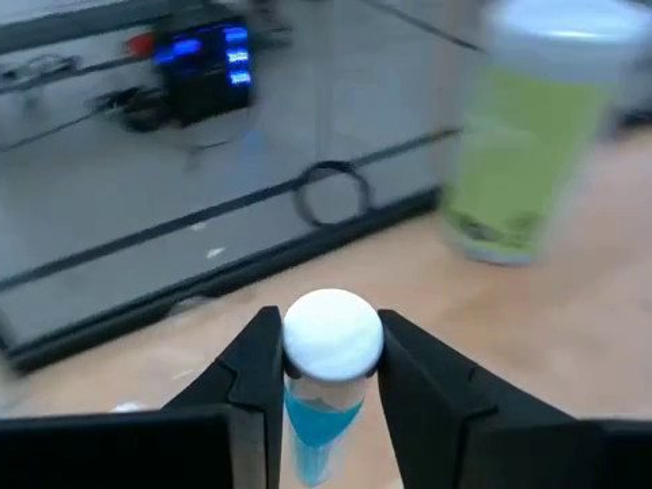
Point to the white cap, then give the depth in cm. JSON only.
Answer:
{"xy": [330, 334], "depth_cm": 9.4}

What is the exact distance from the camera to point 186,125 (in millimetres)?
2333

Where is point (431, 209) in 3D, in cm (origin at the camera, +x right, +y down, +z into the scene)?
(11.6, -3.8, 49.8)

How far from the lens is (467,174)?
0.405 metres

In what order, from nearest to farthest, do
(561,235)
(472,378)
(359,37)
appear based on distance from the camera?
(472,378), (561,235), (359,37)

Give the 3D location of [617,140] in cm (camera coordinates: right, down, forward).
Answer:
(38.8, -13.9, 61.4)

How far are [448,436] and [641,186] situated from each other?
0.605 m

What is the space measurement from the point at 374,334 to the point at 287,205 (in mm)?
1761

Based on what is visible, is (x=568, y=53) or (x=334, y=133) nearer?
(x=568, y=53)

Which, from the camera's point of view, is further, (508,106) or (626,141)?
(626,141)

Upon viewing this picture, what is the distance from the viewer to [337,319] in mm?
96

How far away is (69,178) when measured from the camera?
197.5cm

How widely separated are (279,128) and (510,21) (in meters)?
2.058

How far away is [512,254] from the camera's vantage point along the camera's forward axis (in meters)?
0.422

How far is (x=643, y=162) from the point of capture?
58.4 cm

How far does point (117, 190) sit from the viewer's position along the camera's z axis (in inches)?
75.09

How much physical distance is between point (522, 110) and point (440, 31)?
3.390m

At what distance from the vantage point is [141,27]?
2189 millimetres
